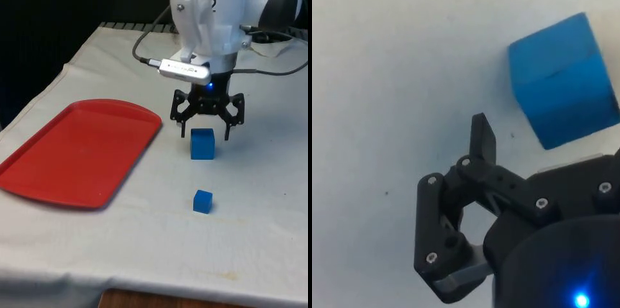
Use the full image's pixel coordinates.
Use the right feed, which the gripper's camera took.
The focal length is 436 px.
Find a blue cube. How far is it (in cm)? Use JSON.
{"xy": [563, 81], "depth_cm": 22.7}
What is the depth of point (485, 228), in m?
0.38
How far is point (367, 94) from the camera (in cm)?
28.9
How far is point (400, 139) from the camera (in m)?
0.31
